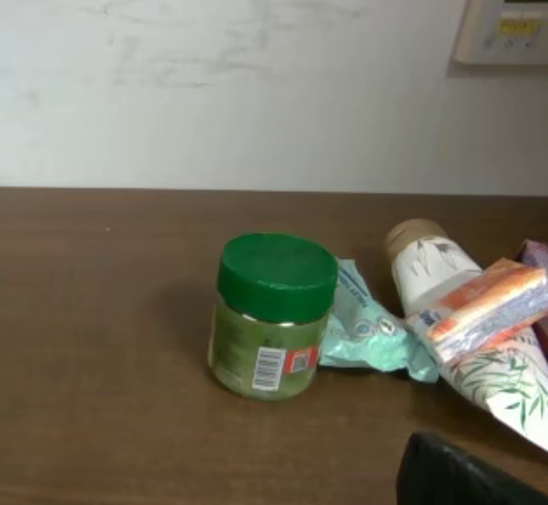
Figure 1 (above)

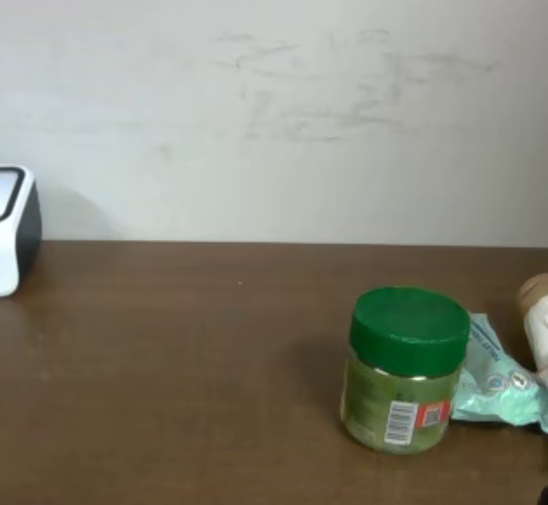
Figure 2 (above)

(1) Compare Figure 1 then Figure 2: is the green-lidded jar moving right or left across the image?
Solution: right
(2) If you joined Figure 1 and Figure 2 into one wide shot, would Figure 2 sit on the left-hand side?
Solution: yes
